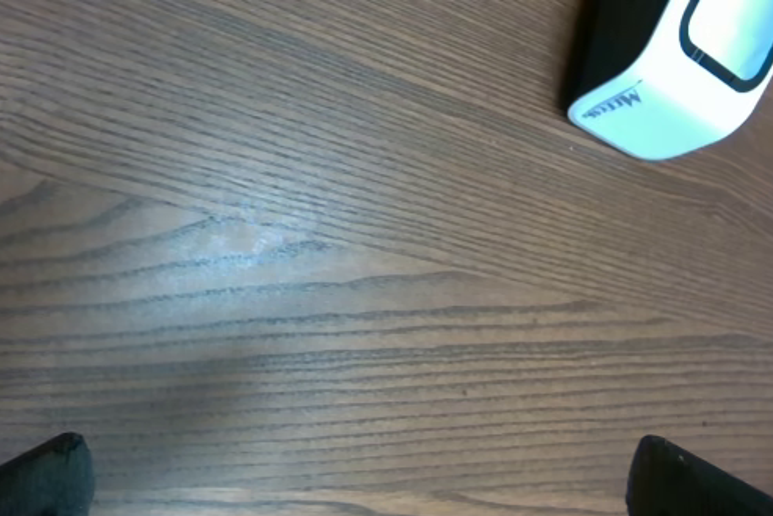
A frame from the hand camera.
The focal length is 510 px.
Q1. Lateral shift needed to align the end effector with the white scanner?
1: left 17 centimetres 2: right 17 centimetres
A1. 2

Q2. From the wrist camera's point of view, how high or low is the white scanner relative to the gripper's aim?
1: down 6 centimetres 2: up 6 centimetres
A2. 2

